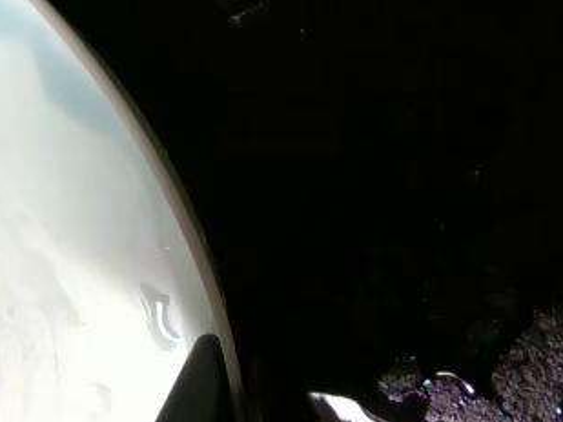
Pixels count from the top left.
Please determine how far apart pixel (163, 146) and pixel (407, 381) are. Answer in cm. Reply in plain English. Around 6 cm, point to point.
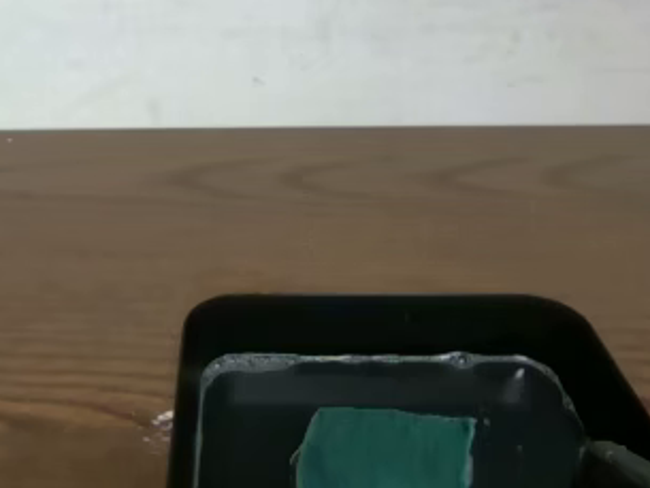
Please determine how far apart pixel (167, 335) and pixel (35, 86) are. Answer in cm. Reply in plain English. Around 32 cm, point to point.
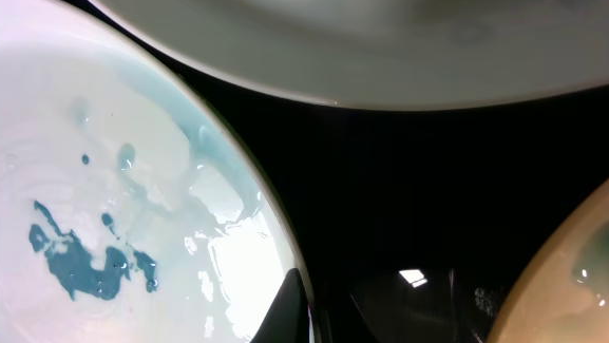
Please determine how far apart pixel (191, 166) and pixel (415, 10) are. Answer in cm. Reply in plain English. Around 7 cm, point to point.
